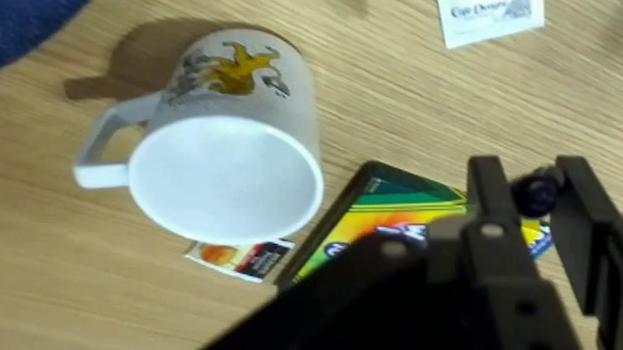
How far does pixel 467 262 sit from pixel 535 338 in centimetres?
2.9

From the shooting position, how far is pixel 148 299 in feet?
1.967

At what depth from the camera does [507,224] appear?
0.418ft

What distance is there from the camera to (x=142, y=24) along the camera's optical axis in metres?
0.400

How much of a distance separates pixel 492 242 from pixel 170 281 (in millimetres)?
485

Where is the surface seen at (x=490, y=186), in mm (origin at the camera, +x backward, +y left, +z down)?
(-147, -39, 3)

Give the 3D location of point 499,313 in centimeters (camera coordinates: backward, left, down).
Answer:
(-9.5, -2.6, 1.9)

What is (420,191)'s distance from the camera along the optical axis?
0.476 meters

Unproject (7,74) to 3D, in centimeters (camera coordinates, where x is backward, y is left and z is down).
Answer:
(-42.9, 17.6, -6.0)

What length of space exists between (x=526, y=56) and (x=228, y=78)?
179mm

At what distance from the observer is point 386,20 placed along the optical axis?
1.274ft

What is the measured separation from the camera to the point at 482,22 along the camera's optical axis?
1.252ft

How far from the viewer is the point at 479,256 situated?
118mm

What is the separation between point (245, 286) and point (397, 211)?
0.163 metres

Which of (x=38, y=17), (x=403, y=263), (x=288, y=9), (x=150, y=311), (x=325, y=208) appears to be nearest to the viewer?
(x=403, y=263)

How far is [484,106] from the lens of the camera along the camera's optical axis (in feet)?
1.415

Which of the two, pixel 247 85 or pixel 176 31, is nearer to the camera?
pixel 247 85

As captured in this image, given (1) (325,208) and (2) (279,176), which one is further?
(1) (325,208)

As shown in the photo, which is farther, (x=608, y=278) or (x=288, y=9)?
(x=288, y=9)

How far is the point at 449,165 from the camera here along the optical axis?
47.3 centimetres

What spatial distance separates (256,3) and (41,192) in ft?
0.727

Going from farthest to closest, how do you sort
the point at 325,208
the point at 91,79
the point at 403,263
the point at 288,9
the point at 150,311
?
the point at 150,311 > the point at 325,208 > the point at 91,79 > the point at 288,9 > the point at 403,263

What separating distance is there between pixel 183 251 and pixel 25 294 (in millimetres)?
139
